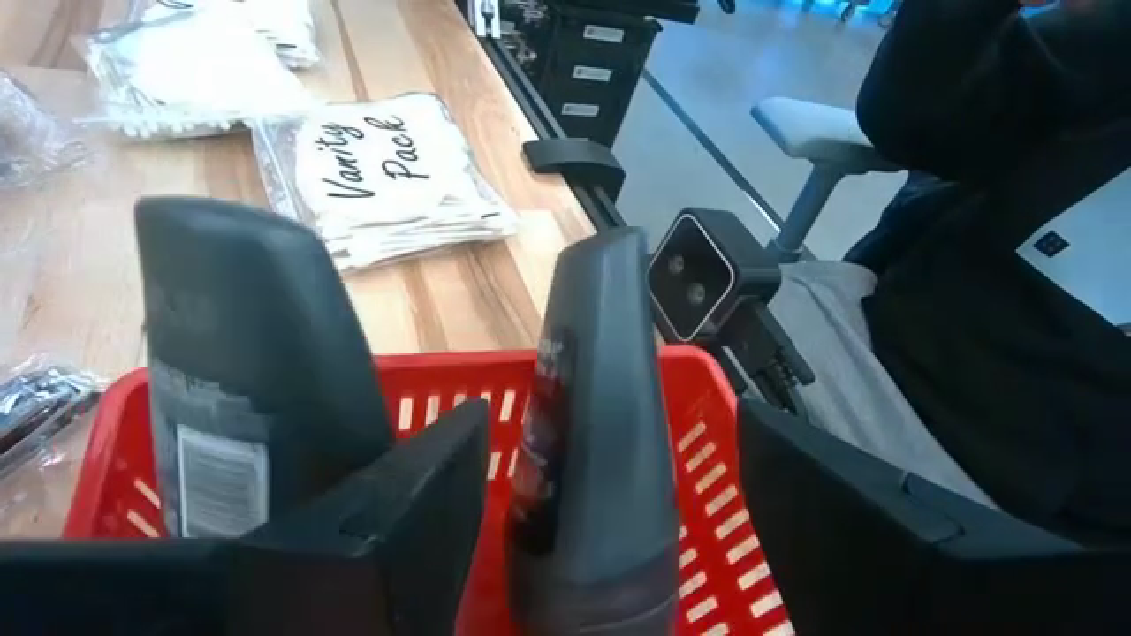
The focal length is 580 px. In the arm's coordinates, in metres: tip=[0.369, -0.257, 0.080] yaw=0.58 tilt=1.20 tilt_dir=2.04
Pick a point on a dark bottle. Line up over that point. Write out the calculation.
Dark bottle: pixel (598, 424)
Where the gripper would land: (622, 423)
Offset right in the picture ≈ -0.007 m
Offset up in the picture ≈ -0.009 m
Picture right, in the arm's axes = (cos(yaw), sin(yaw)) = (cos(0.58), sin(0.58)) = (0.836, 0.548)
Picture up, in the arm's axes = (-sin(yaw), cos(yaw)) = (-0.548, 0.836)
Move = offset right · picture right + offset up · picture up = -0.007 · (0.836, 0.548) + (-0.009) · (-0.548, 0.836) = (-0.001, -0.011) m
New position = tip + move = (0.369, -0.257) + (-0.001, -0.011) = (0.368, -0.268) m
Distance to move = √((-0.001)² + (-0.011)²) = 0.011 m
Lined up to begin with (within 0.02 m)? 0.011 < 0.02, so yes
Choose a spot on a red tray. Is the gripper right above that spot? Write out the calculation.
Red tray: pixel (697, 382)
Where the gripper would land: (622, 423)
Offset right in the picture ≈ 0.037 m
Offset up in the picture ≈ 0.046 m
Picture right, in the arm's axes = (cos(yaw), sin(yaw)) = (cos(0.58), sin(0.58)) = (0.836, 0.548)
Picture up, in the arm's axes = (-sin(yaw), cos(yaw)) = (-0.548, 0.836)
Move = offset right · picture right + offset up · picture up = 0.037 · (0.836, 0.548) + 0.046 · (-0.548, 0.836) = (0.006, 0.059) m
New position = tip + move = (0.369, -0.257) + (0.006, 0.059) = (0.375, -0.198) m
Distance to move = √(0.006² + 0.059²) = 0.059 m
Lined up (within 0.02 m)? 0.059 ≥ 0.02, so no
